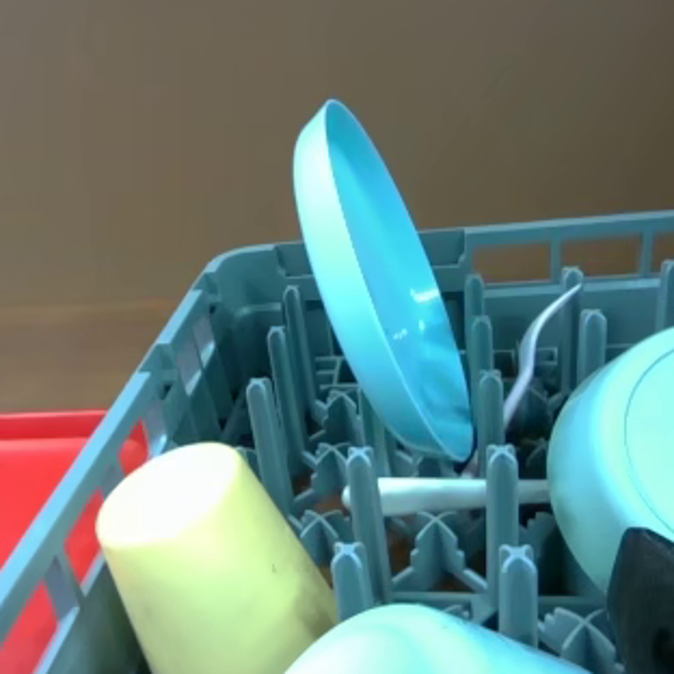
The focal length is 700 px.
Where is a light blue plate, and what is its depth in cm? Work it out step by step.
Location: (389, 370)
Opposite edges: (314, 118), (441, 456)
Apparent size = sqrt((441 - 314)^2 + (456 - 118)^2) = 361 px
Physical size: about 15.3 cm
Distance from the camera = focal length * physical size / apparent size = 700 * 15.3 / 361 = 29.7 cm
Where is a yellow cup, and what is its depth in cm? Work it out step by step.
Location: (225, 592)
Opposite edges: (131, 624), (287, 524)
Apparent size = sqrt((287 - 131)^2 + (624 - 524)^2) = 185 px
Physical size: about 6.2 cm
Distance from the camera = focal length * physical size / apparent size = 700 * 6.2 / 185 = 23.5 cm
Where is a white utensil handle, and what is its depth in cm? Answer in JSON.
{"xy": [413, 495], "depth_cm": 31.3}
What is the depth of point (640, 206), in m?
0.564
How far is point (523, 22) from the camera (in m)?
0.523
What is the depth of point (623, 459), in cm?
22.9
